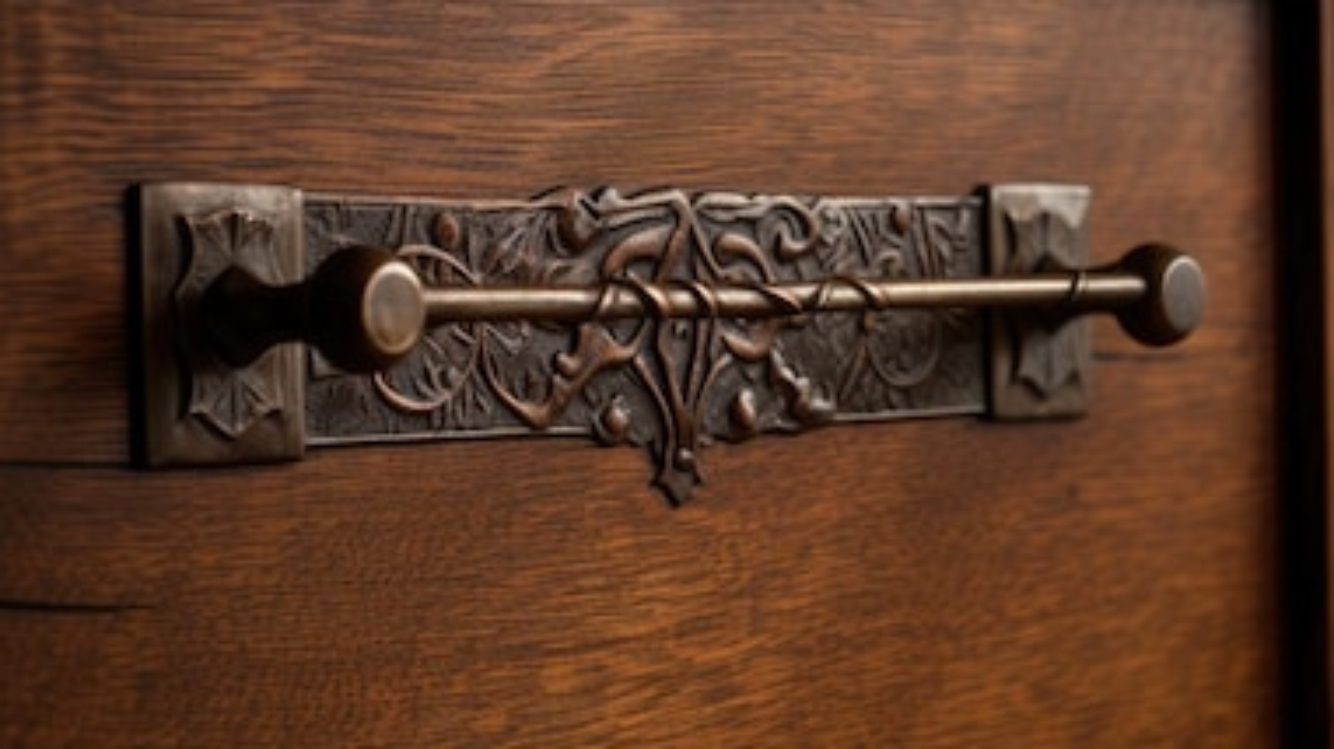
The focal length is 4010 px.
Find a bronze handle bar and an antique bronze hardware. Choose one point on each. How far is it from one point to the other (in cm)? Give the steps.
Bronze handle bar: pixel (404, 309), depth: about 53.9 cm
Antique bronze hardware: pixel (621, 313), depth: about 57.3 cm
Offset in the image plane: about 2.5 cm
Depth offset = 57.3 - 53.9 = 3.4 cm
Distance = sqrt(offset in the image plane^2 + depth offset^2) = sqrt(2.5^2 + 3.4^2) = 4.2 cm
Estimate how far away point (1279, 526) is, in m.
0.682
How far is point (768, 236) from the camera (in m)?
0.611
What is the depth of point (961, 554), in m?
0.634
